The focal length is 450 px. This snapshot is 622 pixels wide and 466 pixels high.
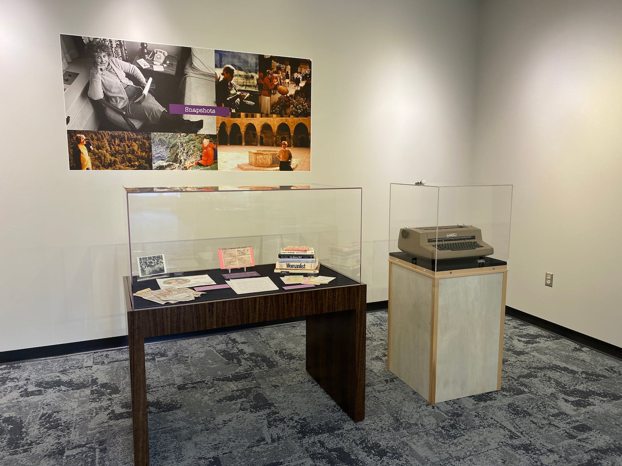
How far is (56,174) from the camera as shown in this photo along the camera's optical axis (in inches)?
125

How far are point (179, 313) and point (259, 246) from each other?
70 cm

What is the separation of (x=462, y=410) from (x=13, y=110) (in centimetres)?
342

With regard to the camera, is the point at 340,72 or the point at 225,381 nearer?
the point at 225,381

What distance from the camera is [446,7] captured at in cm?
426

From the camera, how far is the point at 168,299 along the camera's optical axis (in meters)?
2.05

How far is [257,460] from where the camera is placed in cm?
211

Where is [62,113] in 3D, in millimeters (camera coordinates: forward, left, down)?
(3131, 1728, -833)

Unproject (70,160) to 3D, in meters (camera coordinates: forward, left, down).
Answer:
(3.19, 1.70, -0.52)

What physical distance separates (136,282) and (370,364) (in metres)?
1.72

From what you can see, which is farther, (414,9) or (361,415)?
(414,9)

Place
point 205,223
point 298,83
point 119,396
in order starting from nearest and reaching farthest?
point 205,223 < point 119,396 < point 298,83

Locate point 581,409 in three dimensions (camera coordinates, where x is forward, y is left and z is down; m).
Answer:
(2.54, -1.53, 1.00)

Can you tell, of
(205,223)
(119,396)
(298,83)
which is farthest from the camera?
(298,83)

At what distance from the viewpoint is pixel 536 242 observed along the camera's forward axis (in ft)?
12.8

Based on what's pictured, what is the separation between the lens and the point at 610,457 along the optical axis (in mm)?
2117

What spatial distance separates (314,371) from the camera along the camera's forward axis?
9.62 feet

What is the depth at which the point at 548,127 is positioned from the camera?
376 cm

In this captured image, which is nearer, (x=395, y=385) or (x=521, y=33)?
(x=395, y=385)

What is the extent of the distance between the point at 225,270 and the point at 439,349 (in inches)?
51.1

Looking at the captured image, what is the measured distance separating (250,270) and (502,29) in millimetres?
3373

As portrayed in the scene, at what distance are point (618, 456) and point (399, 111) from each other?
310cm

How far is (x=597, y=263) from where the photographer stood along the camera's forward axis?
134 inches
